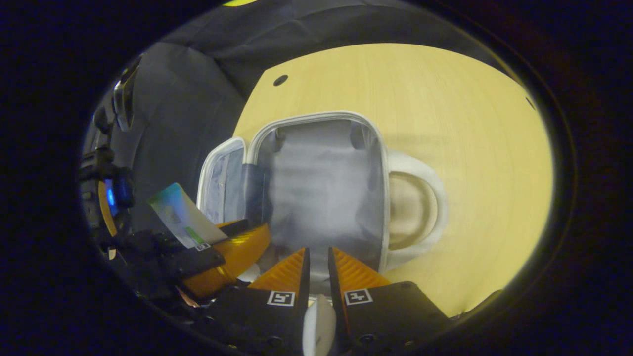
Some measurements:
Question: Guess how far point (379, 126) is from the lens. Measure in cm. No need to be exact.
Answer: 23 cm

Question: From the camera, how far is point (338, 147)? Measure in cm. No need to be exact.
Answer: 25 cm

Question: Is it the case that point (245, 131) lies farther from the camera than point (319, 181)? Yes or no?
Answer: yes

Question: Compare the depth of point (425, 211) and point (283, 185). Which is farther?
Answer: point (283, 185)

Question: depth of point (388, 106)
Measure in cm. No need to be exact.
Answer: 23 cm

